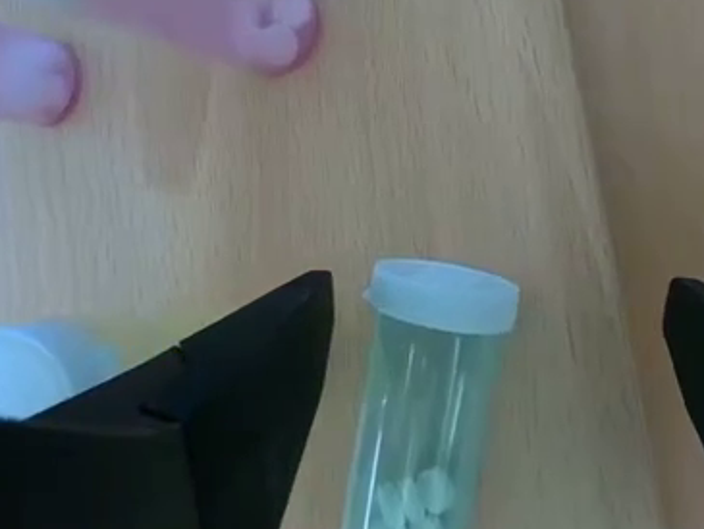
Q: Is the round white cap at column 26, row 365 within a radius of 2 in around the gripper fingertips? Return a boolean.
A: false
